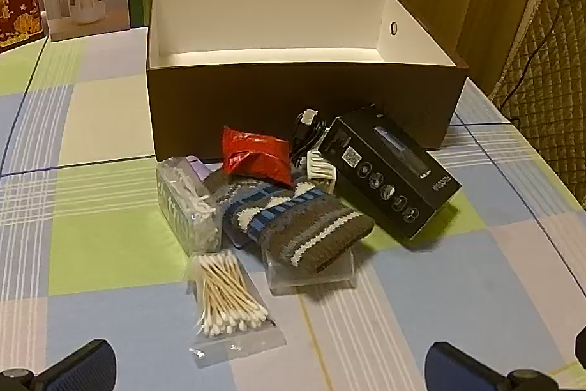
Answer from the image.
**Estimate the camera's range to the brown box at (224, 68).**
It's roughly 17.0 inches from the lens.

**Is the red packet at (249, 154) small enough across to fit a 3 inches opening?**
Yes

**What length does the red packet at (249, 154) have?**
I make the red packet at (249, 154) about 2.4 inches.

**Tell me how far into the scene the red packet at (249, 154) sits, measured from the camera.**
About 16.4 inches from the camera.

